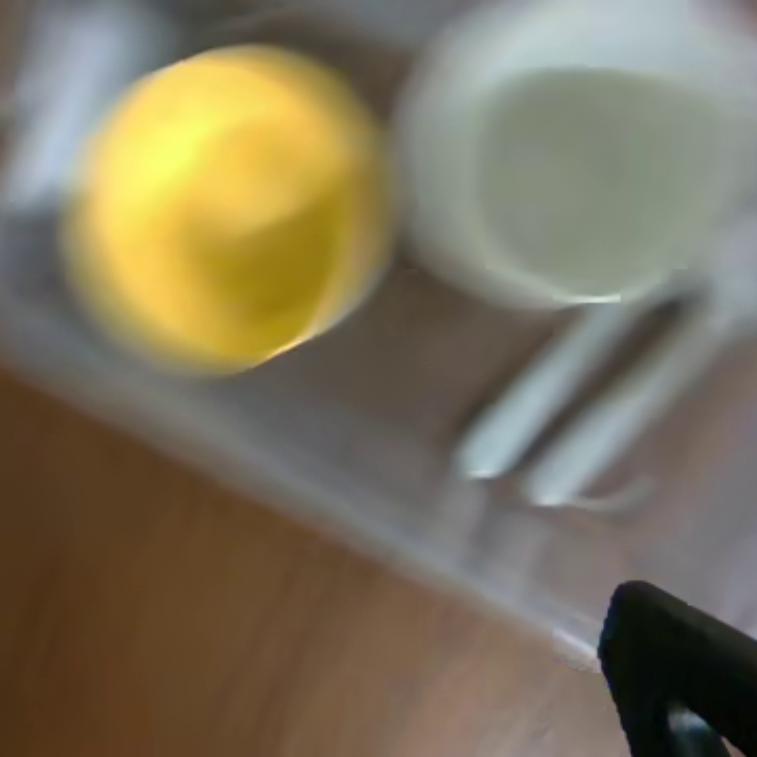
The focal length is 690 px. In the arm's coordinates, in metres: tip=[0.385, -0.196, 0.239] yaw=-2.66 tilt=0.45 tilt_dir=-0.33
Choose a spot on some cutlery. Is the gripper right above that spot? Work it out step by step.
Cutlery: pixel (629, 408)
Going straight down, the gripper lands at: (445, 387)
Offset right in the image ≈ 0.080 m
Offset up in the image ≈ -0.006 m
Image right, in the arm's axes = (cos(yaw), sin(yaw)) = (cos(-2.66), sin(-2.66)) = (-0.886, -0.463)
Image up, in the arm's axes = (-sin(yaw), cos(yaw)) = (0.463, -0.886)
Move = offset right · image right + offset up · image up = 0.080 · (-0.886, -0.463) + (-0.006) · (0.463, -0.886) = (-0.074, -0.032) m
Goal = tip + move = (0.385, -0.196) + (-0.074, -0.032) = (0.311, -0.228) m
Distance to move = √((-0.074)² + (-0.032)²) = 0.081 m
Lined up (within 0.02 m)? 0.081 ≥ 0.02, so no
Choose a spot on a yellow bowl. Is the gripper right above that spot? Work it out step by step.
Yellow bowl: pixel (223, 205)
Going straight down, the gripper lands at: (445, 387)
Offset right in the image ≈ -0.102 m
Offset up in the image ≈ 0.084 m
Image right, in the arm's axes = (cos(yaw), sin(yaw)) = (cos(-2.66), sin(-2.66)) = (-0.886, -0.463)
Image up, in the arm's axes = (-sin(yaw), cos(yaw)) = (0.463, -0.886)
Move = offset right · image right + offset up · image up = -0.102 · (-0.886, -0.463) + 0.084 · (0.463, -0.886) = (0.129, -0.027) m
Goal = tip + move = (0.385, -0.196) + (0.129, -0.027) = (0.514, -0.223) m
Distance to move = √(0.129² + (-0.027)²) = 0.132 m
Lined up (within 0.02 m)? 0.132 ≥ 0.02, so no
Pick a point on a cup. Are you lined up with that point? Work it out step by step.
Cup: pixel (589, 146)
Going straight down, the gripper lands at: (445, 387)
Offset right in the image ≈ 0.056 m
Offset up in the image ≈ 0.106 m
Image right, in the arm's axes = (cos(yaw), sin(yaw)) = (cos(-2.66), sin(-2.66)) = (-0.886, -0.463)
Image up, in the arm's axes = (-sin(yaw), cos(yaw)) = (0.463, -0.886)
Move = offset right · image right + offset up · image up = 0.056 · (-0.886, -0.463) + 0.106 · (0.463, -0.886) = (-0.001, -0.120) m
Goal = tip + move = (0.385, -0.196) + (-0.001, -0.120) = (0.384, -0.316) m
Distance to move = √((-0.001)² + (-0.120)²) = 0.120 m
Lined up (within 0.02 m)? 0.120 ≥ 0.02, so no
